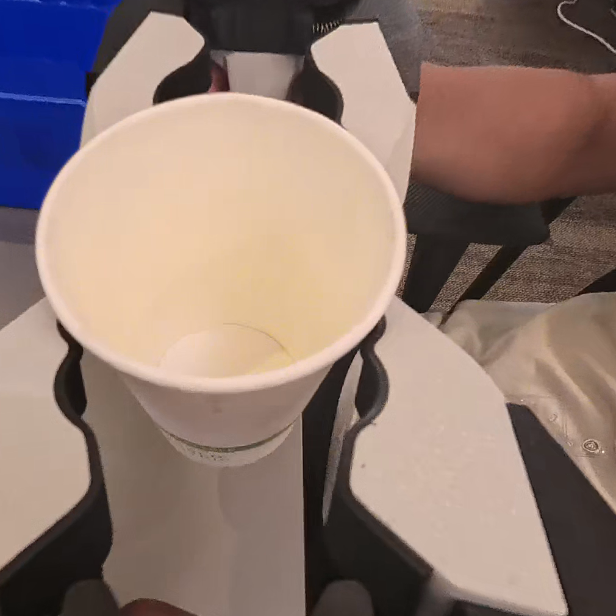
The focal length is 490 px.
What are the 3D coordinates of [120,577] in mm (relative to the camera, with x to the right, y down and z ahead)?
(-94, 133, 222)

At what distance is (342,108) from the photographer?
0.158 metres

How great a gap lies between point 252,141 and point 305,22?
6.8cm

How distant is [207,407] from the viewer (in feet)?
0.338

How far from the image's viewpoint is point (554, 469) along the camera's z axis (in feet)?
0.269

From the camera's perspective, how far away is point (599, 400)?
361 mm

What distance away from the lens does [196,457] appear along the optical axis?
16.3 cm

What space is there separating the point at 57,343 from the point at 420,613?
0.079 m

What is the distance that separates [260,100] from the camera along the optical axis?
5.42 inches

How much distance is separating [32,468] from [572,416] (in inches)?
14.31

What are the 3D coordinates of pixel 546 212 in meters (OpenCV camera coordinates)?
(0.272, -0.111, 0.656)

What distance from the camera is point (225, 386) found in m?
0.092

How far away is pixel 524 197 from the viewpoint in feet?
1.431
